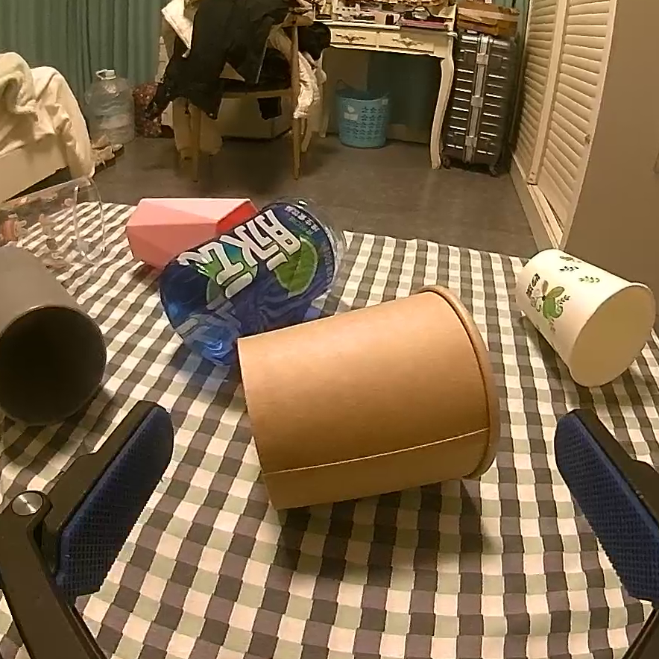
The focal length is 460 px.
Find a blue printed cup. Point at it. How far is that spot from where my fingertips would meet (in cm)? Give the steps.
Where the fingertips would meet: pixel (370, 401), depth ≈ 12.9 cm
Blue printed cup: pixel (250, 276), depth ≈ 22.5 cm
Ahead = object depth - fingertip depth = 22.5 - 12.9 = 9.6 cm
Right of the fingertips ≈ -5.9 cm
Down from the fingertips ≈ -3.5 cm
Total distance = sqrt(ahead^2 + right^2 + down^2) = sqrt(9.6^2 + (-5.9)^2 + (-3.5)^2) = 11.8 cm
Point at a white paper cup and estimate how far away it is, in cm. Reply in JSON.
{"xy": [587, 314], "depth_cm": 23.1}
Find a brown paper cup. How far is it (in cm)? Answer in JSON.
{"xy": [371, 393], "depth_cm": 15.2}
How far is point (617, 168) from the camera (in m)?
1.053
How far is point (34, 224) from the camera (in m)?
0.283
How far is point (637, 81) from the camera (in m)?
0.933
